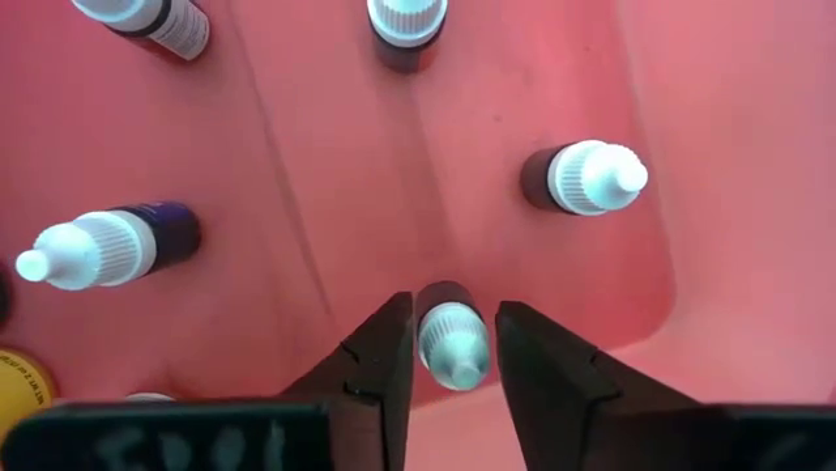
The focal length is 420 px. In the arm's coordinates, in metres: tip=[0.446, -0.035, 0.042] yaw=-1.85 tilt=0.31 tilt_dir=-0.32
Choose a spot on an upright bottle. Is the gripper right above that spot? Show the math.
Upright bottle: at (453, 343)
Where the gripper would land: (460, 313)
Error right in the image: about -0.004 m
Error up in the image: about -0.001 m
Image right, in the arm's axes = (cos(yaw), sin(yaw)) = (cos(-1.85), sin(-1.85)) = (-0.276, -0.961)
Image up, in the arm's axes = (-sin(yaw), cos(yaw)) = (0.961, -0.276)
Move = error right * image right + error up * image up = -0.004 * (-0.276, -0.961) + (-0.001) * (0.961, -0.276) = (0.000, 0.004) m
New position = tip + move = (0.446, -0.035) + (0.000, 0.004) = (0.446, -0.031) m
Length of the move = sqrt(0.000^2 + 0.004^2) = 0.004 m
Lined up (within 0.02 m)? 0.004 < 0.02, so yes
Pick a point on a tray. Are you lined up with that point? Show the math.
Tray: at (732, 157)
Where the gripper would land: (460, 313)
Error right in the image: about 0.089 m
Error up in the image: about 0.044 m
Image right, in the arm's axes = (cos(yaw), sin(yaw)) = (cos(-1.85), sin(-1.85)) = (-0.276, -0.961)
Image up, in the arm's axes = (-sin(yaw), cos(yaw)) = (0.961, -0.276)
Move = error right * image right + error up * image up = 0.089 * (-0.276, -0.961) + 0.044 * (0.961, -0.276) = (0.018, -0.098) m
New position = tip + move = (0.446, -0.035) + (0.018, -0.098) = (0.464, -0.133) m
Length of the move = sqrt(0.018^2 + (-0.098)^2) = 0.100 m
Lined up (within 0.02 m)? 0.100 >= 0.02, so no
